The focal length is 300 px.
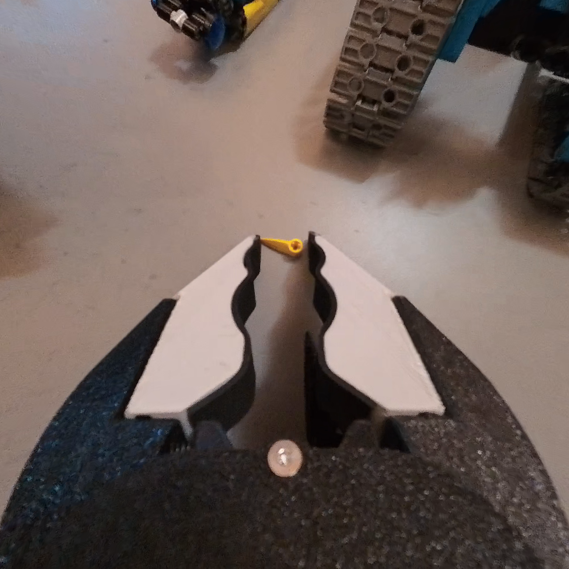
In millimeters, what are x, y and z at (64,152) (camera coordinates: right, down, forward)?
(-124, -76, 165)

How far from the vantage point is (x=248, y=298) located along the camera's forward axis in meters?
0.104

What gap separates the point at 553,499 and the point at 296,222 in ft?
0.438

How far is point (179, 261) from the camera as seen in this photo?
0.153 m

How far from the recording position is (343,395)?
0.227 ft

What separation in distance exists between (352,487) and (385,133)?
0.148 metres

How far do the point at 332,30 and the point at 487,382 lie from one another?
223 mm

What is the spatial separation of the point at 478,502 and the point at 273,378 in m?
0.101

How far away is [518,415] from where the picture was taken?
0.139m

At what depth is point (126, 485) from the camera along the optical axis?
0.051 metres

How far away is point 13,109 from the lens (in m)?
0.170

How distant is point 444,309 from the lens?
149mm

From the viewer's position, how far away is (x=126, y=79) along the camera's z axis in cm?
17.6

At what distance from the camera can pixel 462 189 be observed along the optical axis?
0.533ft

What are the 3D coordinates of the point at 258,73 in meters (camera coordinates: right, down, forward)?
(-0.016, -0.132, 0.178)

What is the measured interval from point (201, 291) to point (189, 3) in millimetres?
171

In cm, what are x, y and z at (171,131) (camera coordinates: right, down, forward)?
(-6.6, -9.0, 16.9)

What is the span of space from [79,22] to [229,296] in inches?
8.91
